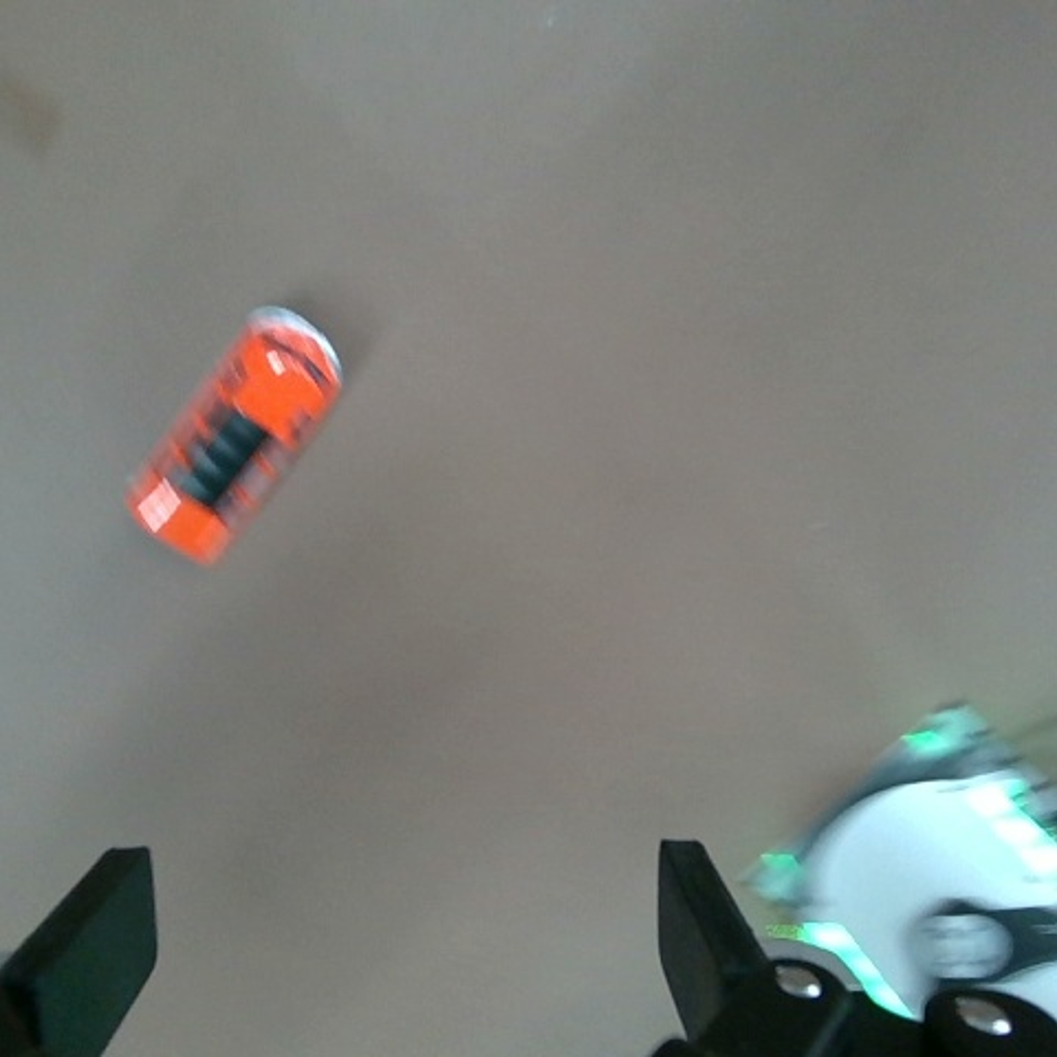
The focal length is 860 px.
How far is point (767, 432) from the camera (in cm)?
48.8
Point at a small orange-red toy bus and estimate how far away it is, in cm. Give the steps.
Pixel: (265, 401)
Edges: (164, 541), (313, 329)
Apparent size = √((313 − 164)² + (541 − 329)²) = 259 px
Real size ≈ 12.6 cm
Distance from the camera = focal length × real size ÷ apparent size = 860 × 12.6 ÷ 259 = 41.8 cm
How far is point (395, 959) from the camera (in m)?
0.592
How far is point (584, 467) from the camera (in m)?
0.479
